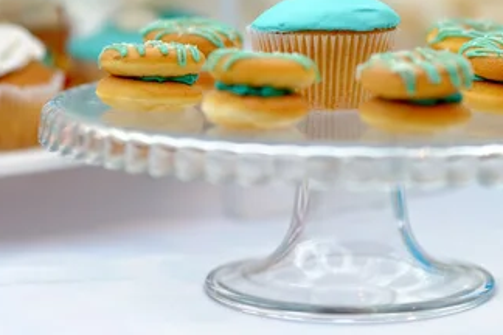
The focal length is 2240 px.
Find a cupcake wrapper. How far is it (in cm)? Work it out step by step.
Location: (329, 61)
Edges: (250, 41), (391, 48)
Size in the image = √((391 - 250)² + (48 - 41)²) = 141 px
Physical size ≈ 7.0 cm
Depth = focal length · physical size / size in the image = 2240 · 7.0 / 141 = 111.2 cm
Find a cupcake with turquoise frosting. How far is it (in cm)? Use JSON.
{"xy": [329, 33], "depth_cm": 109.4}
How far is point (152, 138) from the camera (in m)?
1.028
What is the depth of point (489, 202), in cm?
130.4
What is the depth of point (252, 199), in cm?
126.9
